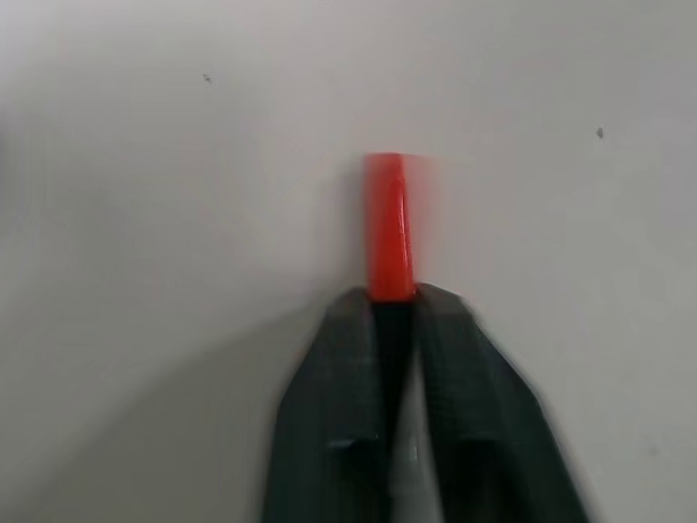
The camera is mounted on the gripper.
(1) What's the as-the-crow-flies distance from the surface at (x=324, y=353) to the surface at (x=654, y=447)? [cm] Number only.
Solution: 7.4
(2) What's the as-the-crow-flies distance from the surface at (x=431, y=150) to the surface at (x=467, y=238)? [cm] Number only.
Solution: 2.1
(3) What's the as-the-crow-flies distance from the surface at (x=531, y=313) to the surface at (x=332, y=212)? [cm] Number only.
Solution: 4.8
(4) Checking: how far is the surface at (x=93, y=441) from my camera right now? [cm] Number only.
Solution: 9.4
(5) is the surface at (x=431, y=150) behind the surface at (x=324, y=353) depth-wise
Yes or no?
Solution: Yes
